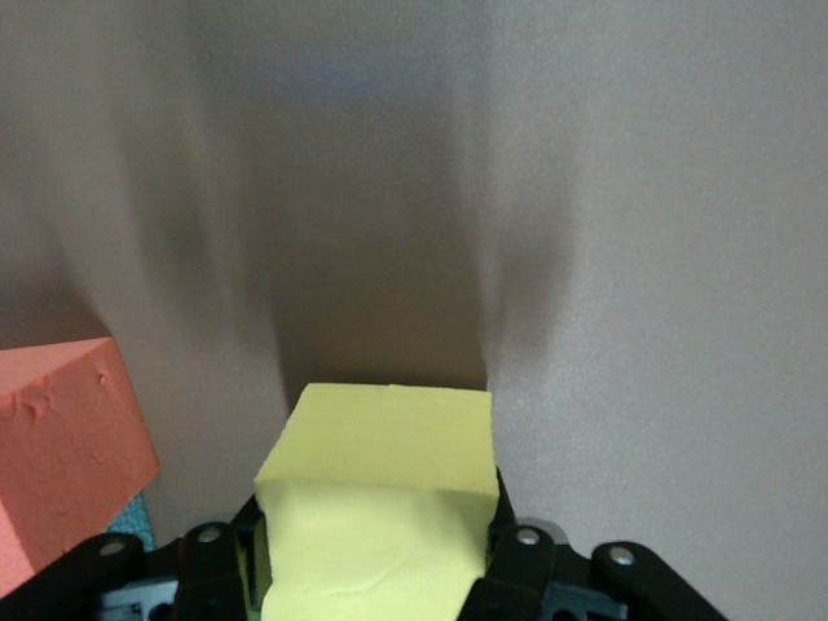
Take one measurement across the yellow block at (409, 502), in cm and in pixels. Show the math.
Actual size: about 5.9 cm
Edge pixels: (259, 502), (496, 502)
Apparent size = 496 - 259 = 237 px
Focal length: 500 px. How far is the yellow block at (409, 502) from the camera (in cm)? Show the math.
Depth = focal length * actual size / apparent size = 500 * 5.9 / 237 = 12.4 cm
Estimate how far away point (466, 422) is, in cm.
15.3
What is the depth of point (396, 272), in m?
0.169
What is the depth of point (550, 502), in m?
0.191
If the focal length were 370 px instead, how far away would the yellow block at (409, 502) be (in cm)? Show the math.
Depth = focal length * actual size / apparent size = 370 * 5.9 / 237 = 9.2 cm
